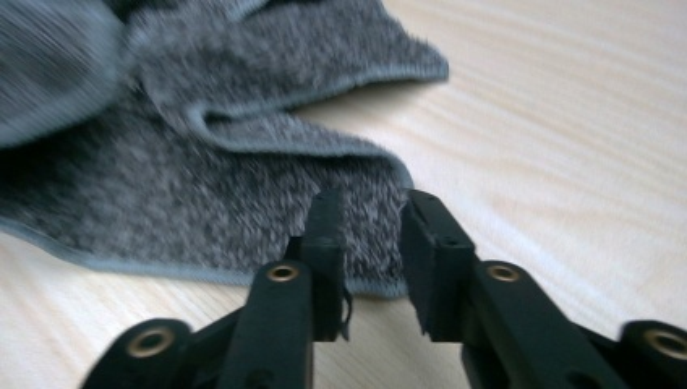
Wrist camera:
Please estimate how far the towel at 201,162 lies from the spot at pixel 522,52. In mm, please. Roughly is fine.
167 millimetres
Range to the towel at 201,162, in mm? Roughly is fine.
150 millimetres
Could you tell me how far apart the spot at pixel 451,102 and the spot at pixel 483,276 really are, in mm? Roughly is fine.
118 millimetres
